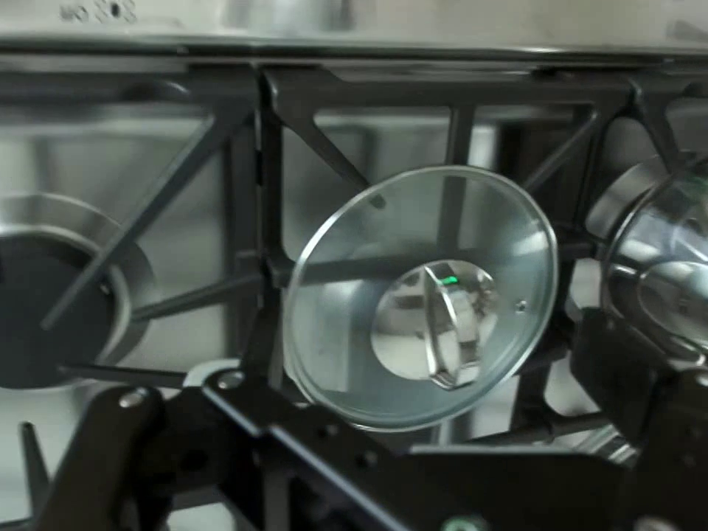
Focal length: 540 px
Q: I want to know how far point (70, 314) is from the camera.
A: The depth is 30.0 centimeters.
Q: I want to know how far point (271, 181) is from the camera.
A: The depth is 29.5 centimeters.
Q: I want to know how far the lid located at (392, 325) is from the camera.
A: The depth is 31.9 centimeters.
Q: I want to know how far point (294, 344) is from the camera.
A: The depth is 30.7 centimeters.
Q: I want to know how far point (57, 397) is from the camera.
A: The depth is 36.6 centimeters.
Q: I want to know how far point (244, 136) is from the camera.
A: The depth is 27.8 centimeters.
